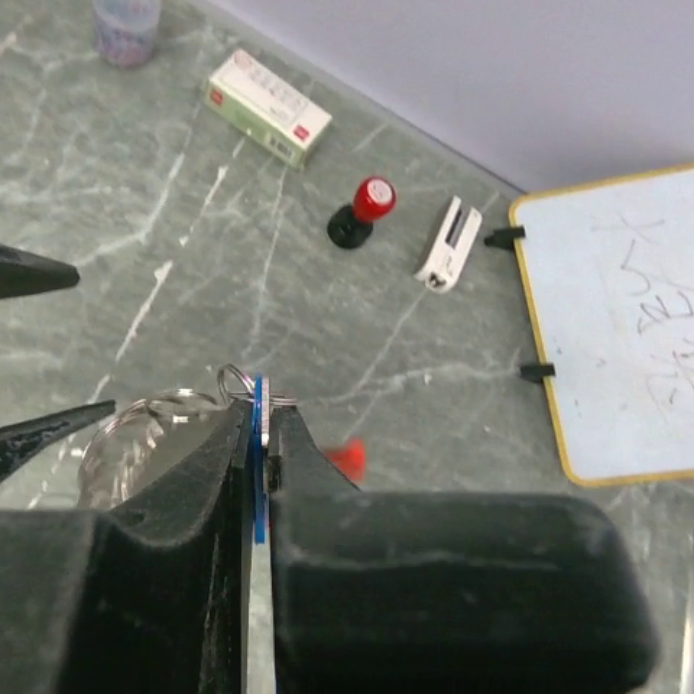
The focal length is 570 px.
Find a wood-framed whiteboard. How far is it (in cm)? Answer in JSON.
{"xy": [631, 260], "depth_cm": 55.8}
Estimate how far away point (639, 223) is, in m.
0.563
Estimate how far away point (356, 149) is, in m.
0.595
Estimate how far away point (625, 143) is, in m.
0.575
